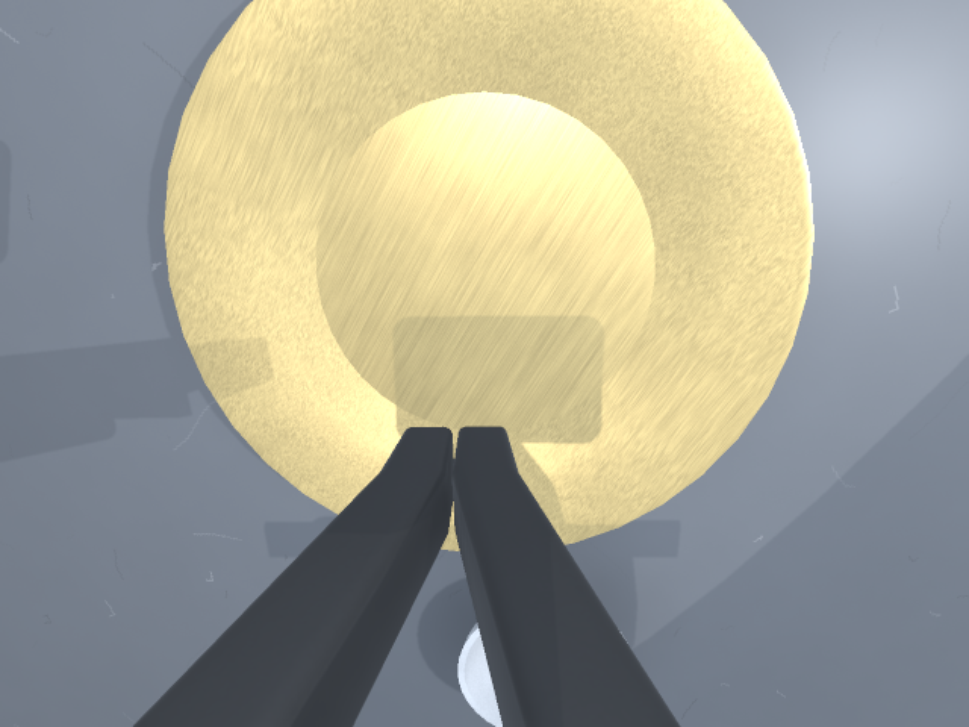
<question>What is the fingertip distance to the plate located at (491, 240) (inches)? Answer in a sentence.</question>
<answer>The straight-line distance between the gripper tips and the plate located at (491, 240) is 5 inches.</answer>
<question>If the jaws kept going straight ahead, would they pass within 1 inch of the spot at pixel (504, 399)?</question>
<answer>No</answer>
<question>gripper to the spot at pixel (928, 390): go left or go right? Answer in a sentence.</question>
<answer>In this image, the spot at pixel (928, 390) sits on the gripper's right.</answer>
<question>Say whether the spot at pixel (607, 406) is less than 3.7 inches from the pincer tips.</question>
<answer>No</answer>
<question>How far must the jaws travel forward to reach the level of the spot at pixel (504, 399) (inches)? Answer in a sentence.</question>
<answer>The axial distance from the jaws to the spot at pixel (504, 399) is 5 inches.</answer>
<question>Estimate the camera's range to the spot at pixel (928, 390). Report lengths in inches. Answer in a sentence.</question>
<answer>The z-distance from the camera to the spot at pixel (928, 390) is 9 inches.</answer>
